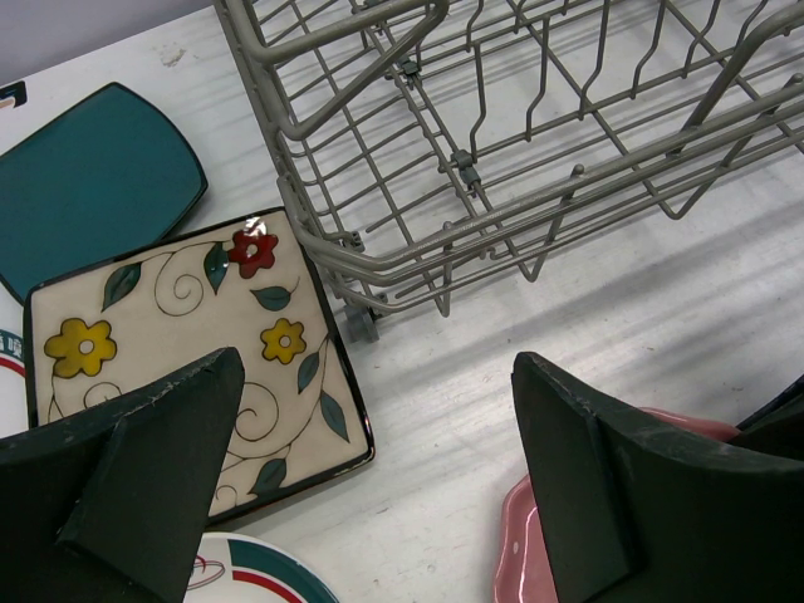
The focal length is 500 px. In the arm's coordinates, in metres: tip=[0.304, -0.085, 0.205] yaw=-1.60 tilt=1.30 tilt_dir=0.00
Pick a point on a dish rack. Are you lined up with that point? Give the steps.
Dish rack: pixel (454, 138)
Going straight down, the gripper lands at: (412, 448)
Gap right in the picture ≈ 0.038 m
Gap up in the picture ≈ 0.246 m
Picture right, in the arm's axes = (cos(yaw), sin(yaw)) = (cos(-1.60), sin(-1.60)) = (-0.029, -1.000)
Picture up, in the arm's axes = (-sin(yaw), cos(yaw)) = (1.000, -0.029)
Move = gap right × picture right + gap up × picture up = 0.038 × (-0.029, -1.000) + 0.246 × (1.000, -0.029) = (0.245, -0.045) m
New position = tip + move = (0.304, -0.085) + (0.245, -0.045) = (0.549, -0.130) m
Length of the move = √(0.245² + (-0.045)²) = 0.249 m
Lined up (within 0.02 m)? 0.249 ≥ 0.02, so no
